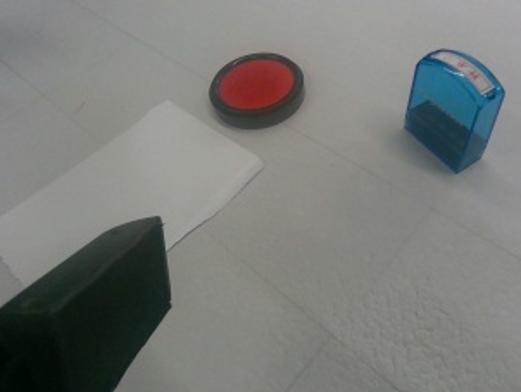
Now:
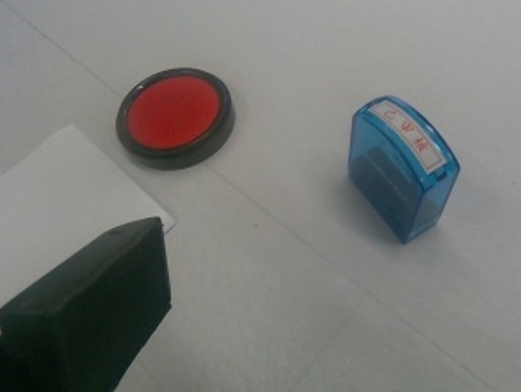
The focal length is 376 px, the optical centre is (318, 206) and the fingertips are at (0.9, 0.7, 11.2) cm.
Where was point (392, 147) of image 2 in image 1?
[452, 78]
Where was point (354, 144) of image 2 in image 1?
[414, 92]
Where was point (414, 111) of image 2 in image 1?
[466, 55]
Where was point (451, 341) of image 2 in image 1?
[504, 239]
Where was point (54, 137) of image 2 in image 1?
[153, 110]
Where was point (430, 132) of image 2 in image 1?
[480, 68]
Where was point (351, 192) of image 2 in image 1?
[407, 139]
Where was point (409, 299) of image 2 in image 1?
[466, 212]
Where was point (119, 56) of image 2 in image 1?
[203, 49]
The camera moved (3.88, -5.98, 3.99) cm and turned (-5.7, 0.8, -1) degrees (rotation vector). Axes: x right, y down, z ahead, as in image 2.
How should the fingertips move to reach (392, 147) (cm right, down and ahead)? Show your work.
Same point in image 1: (452, 78)
Lens distortion: small
With the camera's turn undone = (452, 78) rotated by (5.7, -0.8, 1) degrees = (454, 38)
Disparity in y = 38 - 147 = -109 px
Pixels from centre = 38 - 206 = -168 px
Depth = (focal length · move down - pixels from centre · move ahead) / disparity = (376 · (-5.98) - (-168) · 3.99) / (-109) = (-2248.48 - (-670.32)) / (-109) = -1578.16 / (-109) = 14.5 cm
Right of the camera = (x - centre x) · depth / focal length = (392 - 318) · 14.5 / 376 = 2.9 cm
Down from the camera = (y - centre y) · depth / focal length = (147 - 206) · 14.5 / 376 = -2.3 cm
From the fingertips = (right, down, depth) - fingertips = (2.9, -2.3, 14.5) - (0.9, 0.7, 11.2) = (2.0, -3.0, 3.3) cm
Between the fingers? no
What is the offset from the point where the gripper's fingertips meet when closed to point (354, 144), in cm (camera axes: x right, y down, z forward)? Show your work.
Same point in image 1: (414, 92)
Lens distortion: small
With the camera's turn undone = (414, 92) rotated by (5.7, -0.8, 1) degrees = (414, 52)
Disparity in y = 52 - 144 = -92 px
Pixels from centre = 52 - 206 = -154 px
Depth = (focal length · move down - pixels from centre · move ahead) / disparity = (376 · (-5.98) - (-154) · 3.99) / (-92) = (-2248.48 - (-614.46)) / (-92) = -1634.02 / (-92) = 17.8 cm
Right of the camera = (x - centre x) · depth / focal length = (354 - 318) · 17.8 / 376 = 1.7 cm
Down from the camera = (y - centre y) · depth / focal length = (144 - 206) · 17.8 / 376 = -2.9 cm
From the fingertips = (right, down, depth) - fingertips = (1.7, -2.9, 17.8) - (0.9, 0.7, 11.2) = (0.8, -3.6, 6.6) cm
Between the fingers? no
